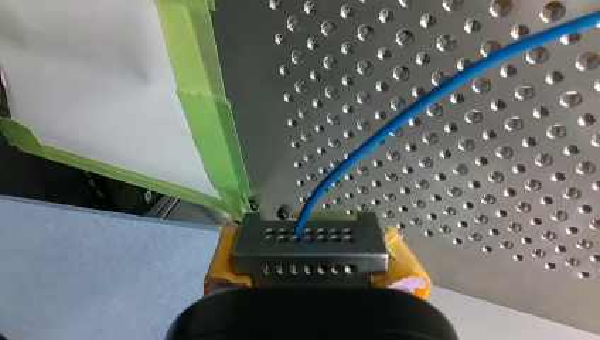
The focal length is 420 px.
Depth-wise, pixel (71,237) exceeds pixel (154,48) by 18 cm.
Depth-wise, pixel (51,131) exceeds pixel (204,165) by 8 cm.
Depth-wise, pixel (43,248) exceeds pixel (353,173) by 20 cm.
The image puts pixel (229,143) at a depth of 34 cm.
